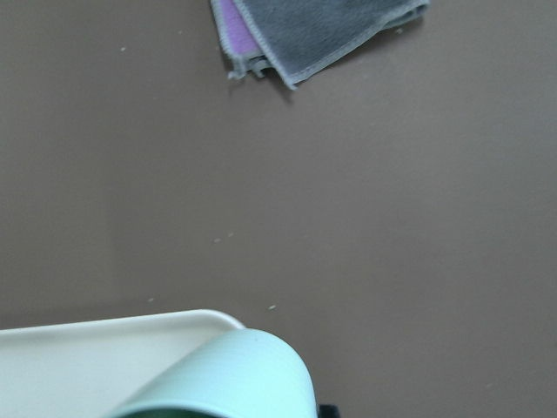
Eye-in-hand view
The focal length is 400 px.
### How much is the distance from the surface at <105, 23> to the surface at <90, 376> in centimeters? Leave out the unit.
23.7

### Range to the surface at <105, 23> in centimeters? Leave out the unit.
28.3

### The surface at <52, 109> and the surface at <35, 97>: distance in centimeters? Leave out the unit.
1.7

### i need the depth for the surface at <90, 376>
[centimeters] Leave out the unit.
24.8

